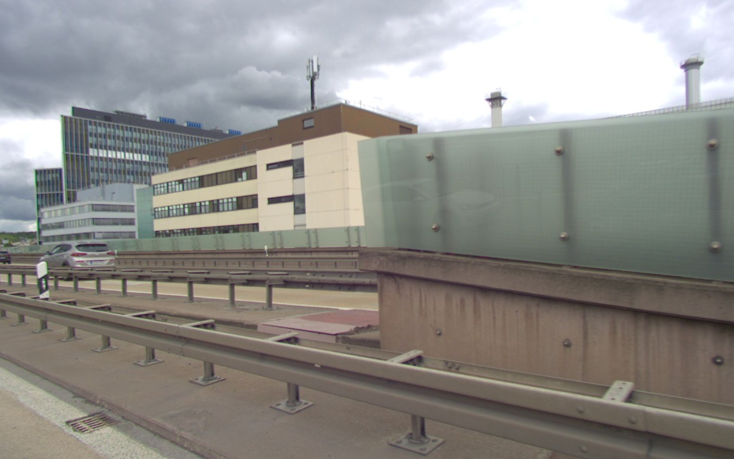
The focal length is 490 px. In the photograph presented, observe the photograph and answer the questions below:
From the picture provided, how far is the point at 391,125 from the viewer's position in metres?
4.56

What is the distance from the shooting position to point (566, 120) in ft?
11.7

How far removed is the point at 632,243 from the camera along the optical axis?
3.41 m

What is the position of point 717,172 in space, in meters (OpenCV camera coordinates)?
(2.16, -0.34, 3.09)

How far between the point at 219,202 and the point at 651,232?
80.4 m

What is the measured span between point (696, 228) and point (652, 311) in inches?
22.7

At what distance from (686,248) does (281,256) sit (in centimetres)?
2477

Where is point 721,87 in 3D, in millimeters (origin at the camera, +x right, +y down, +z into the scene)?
(2612, -1021, 3721)

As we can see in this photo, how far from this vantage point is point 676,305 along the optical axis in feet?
10.2

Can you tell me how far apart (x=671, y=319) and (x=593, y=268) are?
21.2 inches

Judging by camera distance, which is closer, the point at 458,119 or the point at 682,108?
the point at 682,108

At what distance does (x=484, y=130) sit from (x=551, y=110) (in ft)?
1.68

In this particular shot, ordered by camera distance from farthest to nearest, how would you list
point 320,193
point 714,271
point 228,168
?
point 228,168
point 320,193
point 714,271

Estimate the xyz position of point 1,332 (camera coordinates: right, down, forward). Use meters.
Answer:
(-6.00, 1.64, 7.91)

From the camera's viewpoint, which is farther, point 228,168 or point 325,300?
point 228,168

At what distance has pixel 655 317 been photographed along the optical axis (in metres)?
3.20

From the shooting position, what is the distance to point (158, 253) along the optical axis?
38.5m

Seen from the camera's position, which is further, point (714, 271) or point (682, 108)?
point (682, 108)

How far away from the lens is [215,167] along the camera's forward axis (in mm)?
79307

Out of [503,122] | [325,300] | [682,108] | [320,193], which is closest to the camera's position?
[682,108]

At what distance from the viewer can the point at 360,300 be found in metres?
9.55

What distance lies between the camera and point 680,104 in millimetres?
3152

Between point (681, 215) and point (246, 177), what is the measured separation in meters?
74.5
